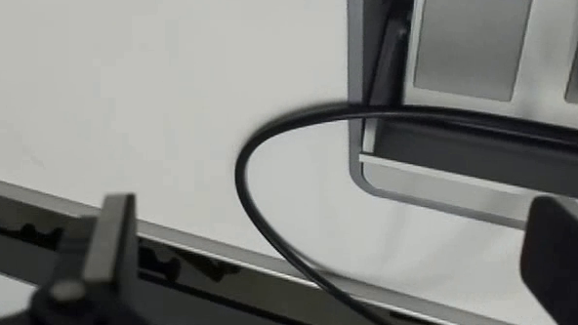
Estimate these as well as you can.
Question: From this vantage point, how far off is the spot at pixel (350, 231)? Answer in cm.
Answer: Roughly 44.7 centimetres.

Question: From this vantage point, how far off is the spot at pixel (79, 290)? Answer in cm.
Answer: Roughly 11.1 centimetres.

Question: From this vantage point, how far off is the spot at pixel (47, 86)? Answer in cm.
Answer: Roughly 44.0 centimetres.

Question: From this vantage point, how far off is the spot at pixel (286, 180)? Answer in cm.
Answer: Roughly 42.8 centimetres.

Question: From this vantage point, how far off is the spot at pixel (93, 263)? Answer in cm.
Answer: Roughly 12.3 centimetres.

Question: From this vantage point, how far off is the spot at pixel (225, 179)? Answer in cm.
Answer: Roughly 44.8 centimetres.

